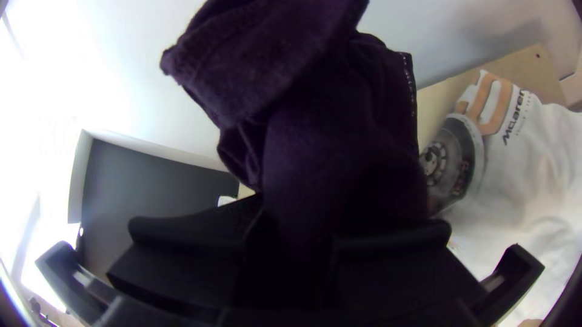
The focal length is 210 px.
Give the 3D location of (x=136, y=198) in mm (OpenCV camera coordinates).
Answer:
(-1361, 528, 1395)

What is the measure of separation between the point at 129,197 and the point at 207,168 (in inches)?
32.42

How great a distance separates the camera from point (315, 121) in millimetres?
75

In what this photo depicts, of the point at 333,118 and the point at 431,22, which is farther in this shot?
the point at 431,22

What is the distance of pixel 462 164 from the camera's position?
17.1cm

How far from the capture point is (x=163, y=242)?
38 millimetres

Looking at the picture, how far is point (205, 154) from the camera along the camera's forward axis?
1.29 metres

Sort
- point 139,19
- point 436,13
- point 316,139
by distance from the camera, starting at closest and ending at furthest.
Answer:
point 316,139, point 436,13, point 139,19

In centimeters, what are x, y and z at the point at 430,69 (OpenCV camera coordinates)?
(28.1, -13.9, 33.5)

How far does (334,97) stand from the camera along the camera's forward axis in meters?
0.08

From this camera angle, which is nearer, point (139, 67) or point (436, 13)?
point (436, 13)

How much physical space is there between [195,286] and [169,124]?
0.93 metres

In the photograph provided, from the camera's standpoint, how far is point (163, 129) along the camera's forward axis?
2.835 ft

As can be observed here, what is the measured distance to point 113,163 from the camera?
135.0 centimetres

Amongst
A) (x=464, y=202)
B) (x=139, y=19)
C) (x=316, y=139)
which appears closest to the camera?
(x=316, y=139)

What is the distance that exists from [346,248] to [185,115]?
78.2 centimetres

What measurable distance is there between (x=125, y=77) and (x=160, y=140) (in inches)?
26.88

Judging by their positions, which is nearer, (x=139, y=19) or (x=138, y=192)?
(x=139, y=19)

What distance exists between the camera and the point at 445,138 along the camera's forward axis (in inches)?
8.12

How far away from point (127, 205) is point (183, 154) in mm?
799

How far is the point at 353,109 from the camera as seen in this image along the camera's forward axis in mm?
77

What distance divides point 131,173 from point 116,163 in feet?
0.59

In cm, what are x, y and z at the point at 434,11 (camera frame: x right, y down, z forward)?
(22.2, -19.6, 21.8)
